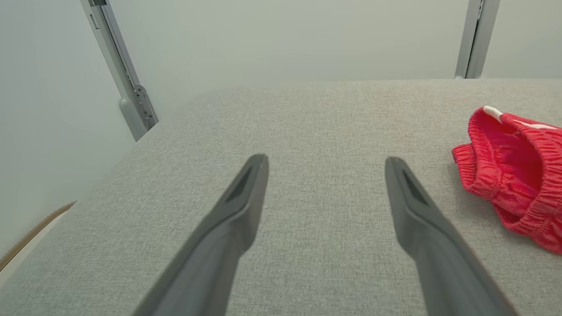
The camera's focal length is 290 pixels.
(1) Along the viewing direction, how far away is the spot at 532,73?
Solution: Approximately 725 mm.
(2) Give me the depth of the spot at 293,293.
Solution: Somewhere near 205 mm.
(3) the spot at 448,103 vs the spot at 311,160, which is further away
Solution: the spot at 448,103
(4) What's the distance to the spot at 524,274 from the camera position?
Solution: 181 mm from the camera.
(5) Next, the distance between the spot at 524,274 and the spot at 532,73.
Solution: Estimated: 830 mm.
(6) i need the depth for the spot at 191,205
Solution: Its depth is about 286 mm.
